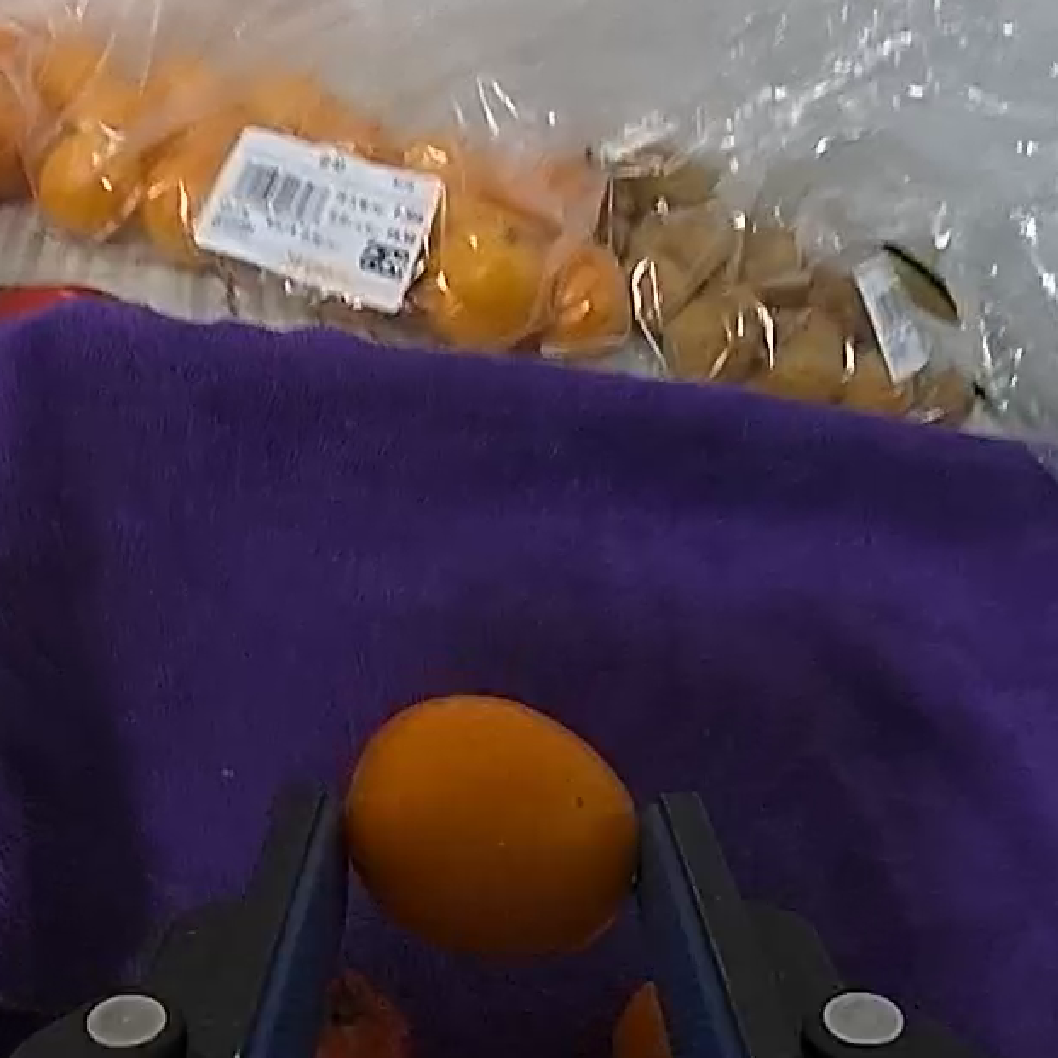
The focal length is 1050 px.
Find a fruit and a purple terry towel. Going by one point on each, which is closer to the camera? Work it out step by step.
Fruit: at (491, 830), depth ≈ 10.9 cm
Purple terry towel: at (150, 561), depth ≈ 18.0 cm
Compare the depths: 10.9 < 18.0
Closer to the camera: fruit
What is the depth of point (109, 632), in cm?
17.0
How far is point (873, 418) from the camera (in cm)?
24.8
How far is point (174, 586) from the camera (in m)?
0.181
